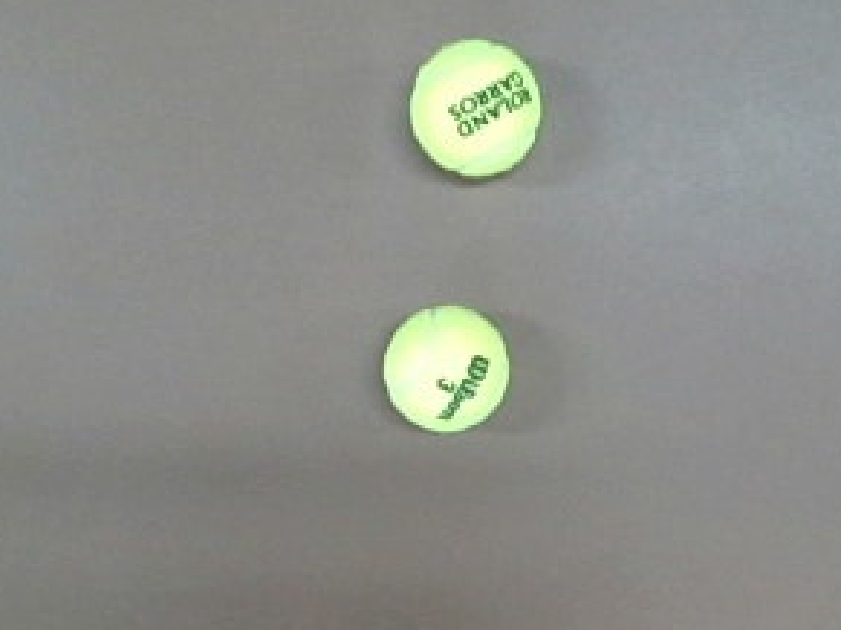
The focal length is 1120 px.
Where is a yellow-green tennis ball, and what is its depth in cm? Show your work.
Location: (472, 93)
Opposite edges: (476, 41), (476, 177)
Apparent size = 177 - 41 = 136 px
Actual size ≈ 6.7 cm
Depth = focal length × actual size / apparent size = 1120 × 6.7 / 136 = 55.2 cm
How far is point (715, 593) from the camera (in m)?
0.660
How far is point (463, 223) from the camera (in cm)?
63.0
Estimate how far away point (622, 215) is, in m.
0.625
